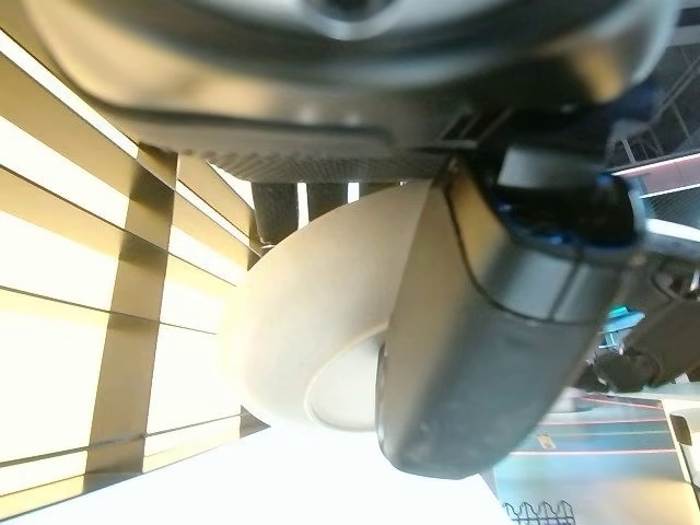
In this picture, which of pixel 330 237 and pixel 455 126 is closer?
pixel 455 126

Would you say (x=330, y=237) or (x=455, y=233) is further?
(x=330, y=237)

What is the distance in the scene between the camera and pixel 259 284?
0.339 ft

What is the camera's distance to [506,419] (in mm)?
71

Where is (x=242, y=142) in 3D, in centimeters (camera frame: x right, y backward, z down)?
(-2.3, -6.3, -2.5)

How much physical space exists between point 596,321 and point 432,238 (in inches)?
1.24

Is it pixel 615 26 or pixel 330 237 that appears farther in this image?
pixel 330 237

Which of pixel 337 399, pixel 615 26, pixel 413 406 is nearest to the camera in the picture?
pixel 615 26

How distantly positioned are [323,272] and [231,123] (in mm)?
46

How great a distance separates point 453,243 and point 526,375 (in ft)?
0.091

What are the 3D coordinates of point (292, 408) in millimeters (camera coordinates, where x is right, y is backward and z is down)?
(-23, -110, 42)

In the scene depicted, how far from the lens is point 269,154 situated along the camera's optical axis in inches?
2.72

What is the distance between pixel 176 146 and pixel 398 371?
0.069 meters

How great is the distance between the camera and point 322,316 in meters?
0.095

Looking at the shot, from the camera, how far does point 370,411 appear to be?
134 millimetres

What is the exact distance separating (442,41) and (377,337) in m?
0.081

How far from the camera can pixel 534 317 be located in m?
0.053

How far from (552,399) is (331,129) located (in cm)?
6.7

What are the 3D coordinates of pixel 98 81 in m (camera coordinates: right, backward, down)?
(-0.040, -0.050, -0.029)

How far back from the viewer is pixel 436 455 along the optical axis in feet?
0.275

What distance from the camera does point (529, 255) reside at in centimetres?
4.9

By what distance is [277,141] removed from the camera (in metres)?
0.063

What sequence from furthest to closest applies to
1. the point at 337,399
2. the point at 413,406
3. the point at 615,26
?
the point at 337,399, the point at 413,406, the point at 615,26
